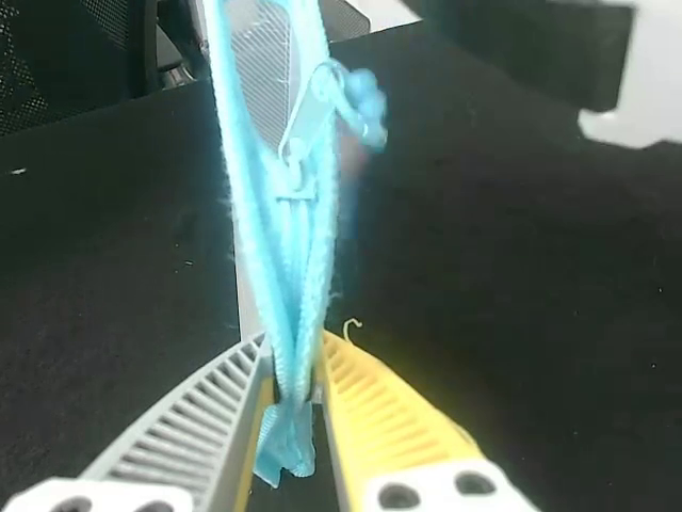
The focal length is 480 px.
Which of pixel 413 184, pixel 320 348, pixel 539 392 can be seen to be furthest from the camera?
pixel 413 184

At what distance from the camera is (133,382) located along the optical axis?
30.3cm

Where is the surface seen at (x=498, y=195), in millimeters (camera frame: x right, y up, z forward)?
(117, 43, 358)

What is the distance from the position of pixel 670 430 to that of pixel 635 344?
0.162ft

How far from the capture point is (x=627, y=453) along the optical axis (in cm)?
24.5

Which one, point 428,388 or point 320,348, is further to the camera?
point 428,388

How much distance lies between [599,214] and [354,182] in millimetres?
179

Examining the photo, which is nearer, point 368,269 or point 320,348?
point 320,348

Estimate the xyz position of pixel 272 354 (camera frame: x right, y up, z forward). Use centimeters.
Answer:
(-1.8, -2.6, 12.4)

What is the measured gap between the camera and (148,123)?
469mm

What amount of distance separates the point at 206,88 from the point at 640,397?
45.0 cm

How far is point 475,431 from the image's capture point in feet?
0.858

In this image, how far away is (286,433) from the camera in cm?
13.2

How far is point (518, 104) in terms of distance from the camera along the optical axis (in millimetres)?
418

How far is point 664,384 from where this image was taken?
0.262 metres

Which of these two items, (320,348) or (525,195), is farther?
(525,195)

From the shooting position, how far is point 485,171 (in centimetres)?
37.5

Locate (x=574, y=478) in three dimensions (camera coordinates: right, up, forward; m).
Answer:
(0.117, -0.112, 0.242)

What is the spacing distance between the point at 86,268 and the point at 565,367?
338 mm

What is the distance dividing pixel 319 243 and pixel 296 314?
0.79 inches

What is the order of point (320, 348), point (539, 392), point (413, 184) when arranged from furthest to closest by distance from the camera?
point (413, 184) > point (539, 392) > point (320, 348)

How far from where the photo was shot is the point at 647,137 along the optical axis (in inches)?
14.68

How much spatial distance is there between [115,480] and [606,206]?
350 millimetres
